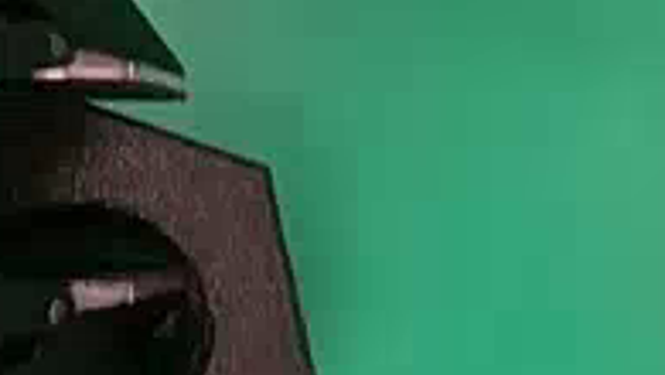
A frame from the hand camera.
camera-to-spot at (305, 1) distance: 21.9 cm
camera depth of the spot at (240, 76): 21.1 cm
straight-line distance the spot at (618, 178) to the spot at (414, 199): 8.3 cm
